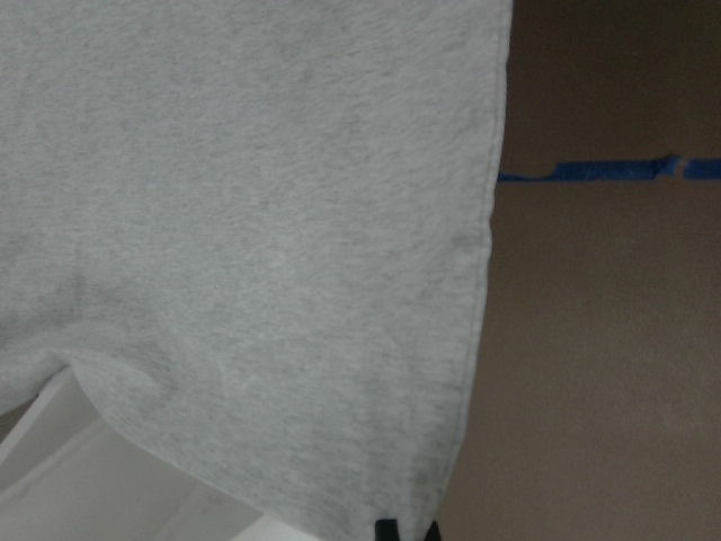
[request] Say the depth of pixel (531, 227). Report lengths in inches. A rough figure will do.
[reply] 11 inches
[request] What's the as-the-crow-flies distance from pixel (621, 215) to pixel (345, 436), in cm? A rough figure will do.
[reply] 18 centimetres
